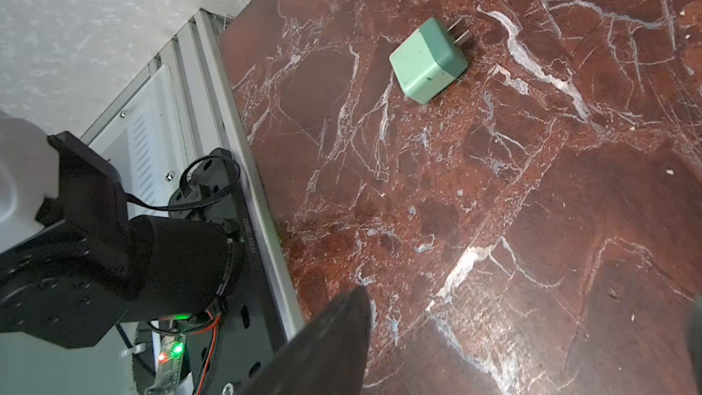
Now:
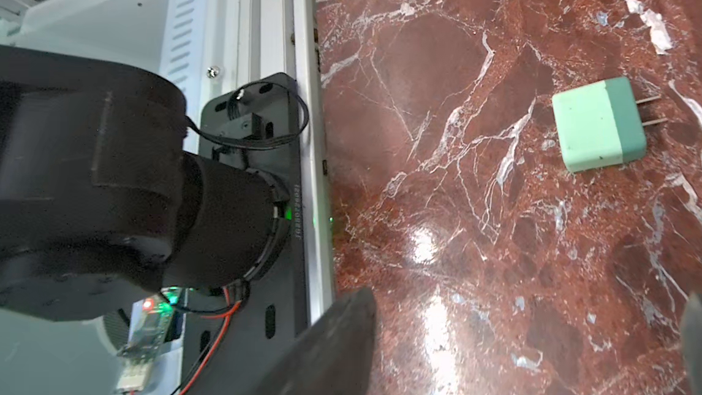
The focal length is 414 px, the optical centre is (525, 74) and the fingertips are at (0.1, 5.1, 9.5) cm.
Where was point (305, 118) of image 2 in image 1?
[238, 170]
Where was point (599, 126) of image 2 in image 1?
[420, 58]
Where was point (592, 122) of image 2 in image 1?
[416, 58]
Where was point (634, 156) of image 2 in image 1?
[458, 68]
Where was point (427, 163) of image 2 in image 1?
[331, 154]
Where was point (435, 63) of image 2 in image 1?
[322, 84]
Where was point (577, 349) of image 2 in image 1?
[456, 218]
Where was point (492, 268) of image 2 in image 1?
[390, 199]
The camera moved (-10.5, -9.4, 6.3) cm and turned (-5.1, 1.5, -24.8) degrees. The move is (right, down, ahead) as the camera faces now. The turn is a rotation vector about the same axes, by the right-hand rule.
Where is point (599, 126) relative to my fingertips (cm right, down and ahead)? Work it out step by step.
Match in image 1: (420, 58)
Lens distortion: small
Corrected for the turn = (420, 58) rotated by (5.1, -1.5, 24.8) degrees = (432, -24)
Shift in x = 432 − 599 = -167 px
Pixels from centre = 432 − 525 = -93 px
Depth = (focal length × move right − pixels from centre × move ahead) ÷ shift = (414 × (-10.5) − (-93) × 6.3) ÷ (-167) = (-4347 − (-585.9)) ÷ (-167) = -3761.1 ÷ (-167) = 22.5 cm
Right of the camera ≈ 4.0 cm
Down from the camera ≈ 2.6 cm
Offset = (right, down, depth) − fingertips = (4.0, 2.6, 22.5) − (0.1, 5.1, 9.5) = (3.9, -2.5, 13.0) cm
Is that point where the fingertips would close? no
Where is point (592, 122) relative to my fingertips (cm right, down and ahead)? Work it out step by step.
Match in image 1: (416, 58)
Lens distortion: small
Corrected for the turn = (416, 58) rotated by (5.1, -1.5, 24.8) degrees = (428, -26)
Shift in x = 428 − 592 = -164 px
Pixels from centre = 428 − 525 = -97 px
Depth = (focal length × move right − pixels from centre × move ahead) ÷ shift = (414 × (-10.5) − (-97) × 6.3) ÷ (-164) = (-4347 − (-611.1)) ÷ (-164) = -3735.9 ÷ (-164) = 22.8 cm
Right of the camera ≈ 3.7 cm
Down from the camera ≈ 2.4 cm
Offset = (right, down, depth) − fingertips = (3.7, 2.4, 22.8) − (0.1, 5.1, 9.5) = (3.6, -2.7, 13.3) cm
Is that point where the fingertips would close? no
